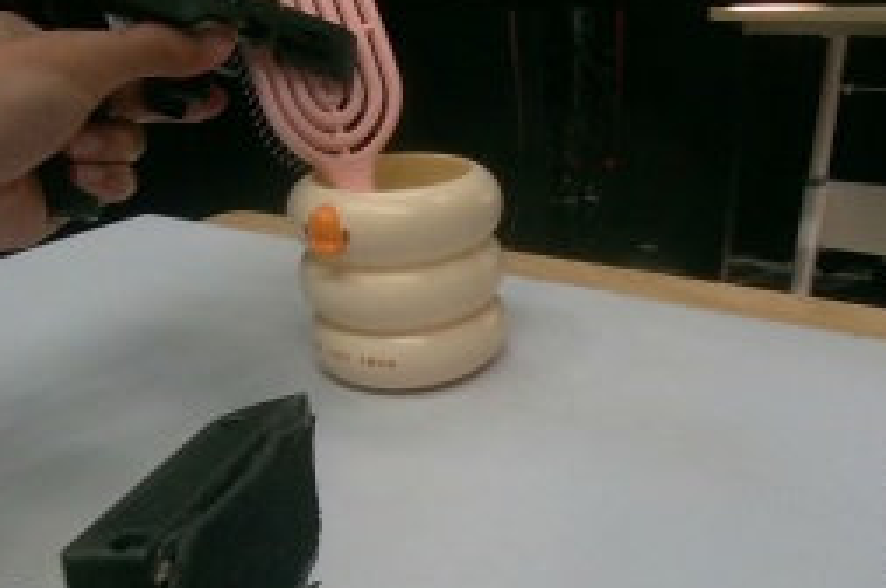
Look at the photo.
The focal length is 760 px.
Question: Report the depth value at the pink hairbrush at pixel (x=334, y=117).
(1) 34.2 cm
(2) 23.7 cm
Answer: 1

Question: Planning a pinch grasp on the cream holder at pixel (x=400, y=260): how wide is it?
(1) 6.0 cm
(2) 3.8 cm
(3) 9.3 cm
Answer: 3

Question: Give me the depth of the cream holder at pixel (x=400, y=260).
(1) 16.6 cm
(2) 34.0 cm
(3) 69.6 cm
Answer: 2

